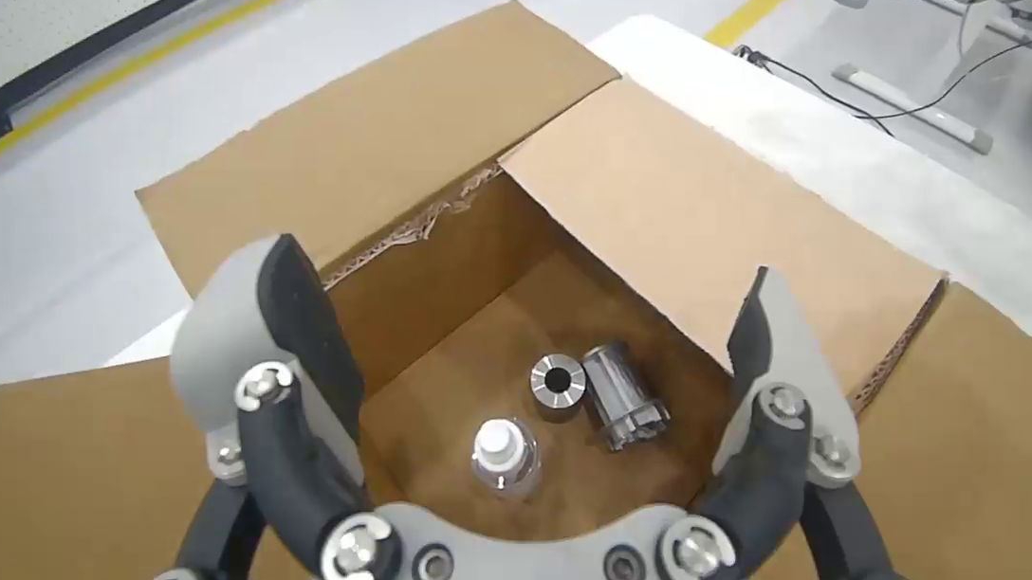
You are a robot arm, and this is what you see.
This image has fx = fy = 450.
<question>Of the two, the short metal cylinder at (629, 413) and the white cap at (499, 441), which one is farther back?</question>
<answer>the short metal cylinder</answer>
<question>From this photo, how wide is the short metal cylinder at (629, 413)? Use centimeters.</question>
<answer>3.9 cm</answer>
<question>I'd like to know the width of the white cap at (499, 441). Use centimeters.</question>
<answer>2.6 cm</answer>
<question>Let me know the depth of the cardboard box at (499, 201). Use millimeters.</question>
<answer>326 mm</answer>
